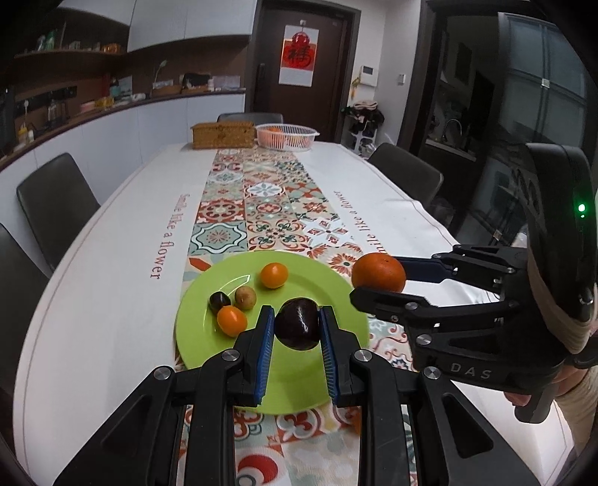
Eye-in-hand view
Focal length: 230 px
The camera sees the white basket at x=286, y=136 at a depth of 0.785 m.
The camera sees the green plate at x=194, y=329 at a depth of 0.223 m.
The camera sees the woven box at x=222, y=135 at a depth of 0.784 m.
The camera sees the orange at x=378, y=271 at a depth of 0.144 m.
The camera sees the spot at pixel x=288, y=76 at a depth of 1.725 m.
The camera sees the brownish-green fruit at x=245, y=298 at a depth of 0.253 m.
